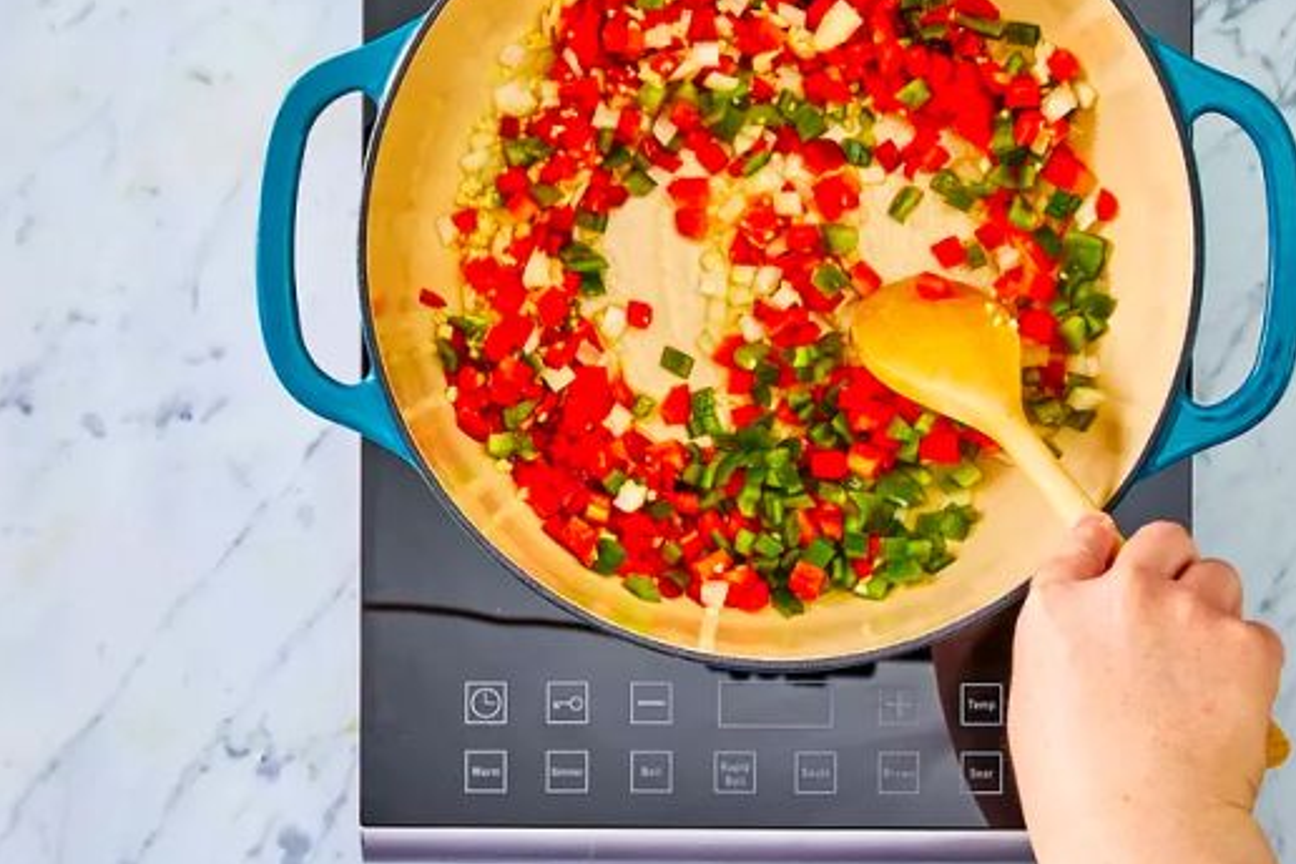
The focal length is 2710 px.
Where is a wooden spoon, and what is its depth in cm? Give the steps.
Position in the image: (975, 388)
Opposite edges: (885, 287), (1287, 754)
Apparent span = √((1287 − 885)² + (754 − 287)²) = 616 px
Actual span ≈ 20.9 cm
Distance = focal length × actual span / apparent span = 2710 × 20.9 / 616 = 91.9 cm
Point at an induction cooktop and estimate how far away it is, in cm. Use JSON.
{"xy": [619, 707], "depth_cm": 96.1}
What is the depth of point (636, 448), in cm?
95.3
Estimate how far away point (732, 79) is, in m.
0.95
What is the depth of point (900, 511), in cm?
95.3
